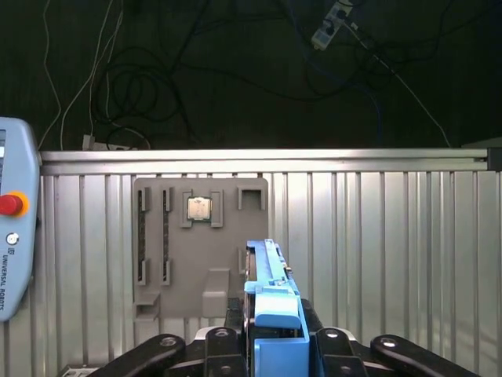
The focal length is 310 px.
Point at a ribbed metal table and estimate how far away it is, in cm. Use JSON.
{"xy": [376, 258], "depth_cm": 50.2}
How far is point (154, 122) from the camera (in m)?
1.31
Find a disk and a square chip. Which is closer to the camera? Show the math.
Disk: pixel (268, 294), depth ≈ 13.3 cm
Square chip: pixel (198, 209), depth ≈ 46.9 cm
Comparison: 13.3 < 46.9
Answer: disk
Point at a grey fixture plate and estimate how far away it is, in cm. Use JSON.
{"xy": [201, 243], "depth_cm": 47.9}
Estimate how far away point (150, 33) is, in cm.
129.8
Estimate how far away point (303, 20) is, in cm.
131.9
